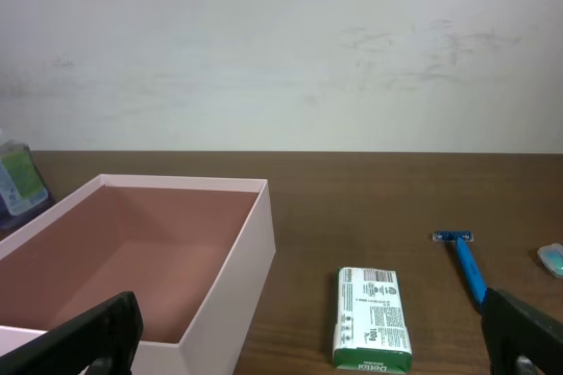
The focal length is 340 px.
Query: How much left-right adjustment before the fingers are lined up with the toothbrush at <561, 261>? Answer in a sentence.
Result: The lateral offset of the toothbrush at <561, 261> from the gripper fingertips is 25.3 cm right.
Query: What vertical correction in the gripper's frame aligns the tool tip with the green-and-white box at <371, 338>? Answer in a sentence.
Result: The up/down move of the end effector in its own frame that lines it up with the green-and-white box at <371, 338> is 13.3 cm down.
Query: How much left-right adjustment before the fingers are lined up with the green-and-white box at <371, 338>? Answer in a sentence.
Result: The lateral offset of the green-and-white box at <371, 338> from the gripper fingertips is 5.0 cm right.
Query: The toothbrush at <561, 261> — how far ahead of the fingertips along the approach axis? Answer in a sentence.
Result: The forward distance from the fingertips along the tool axis to the toothbrush at <561, 261> is 19.9 cm.
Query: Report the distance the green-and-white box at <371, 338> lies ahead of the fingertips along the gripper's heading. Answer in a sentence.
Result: Only counting the approach direction, the green-and-white box at <371, 338> is forward of the fingertip plane by 10.8 cm.
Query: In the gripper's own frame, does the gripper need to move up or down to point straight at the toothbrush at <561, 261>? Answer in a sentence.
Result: For pointing at the toothbrush at <561, 261>, the required vertical shift in gripper coordinates is down.
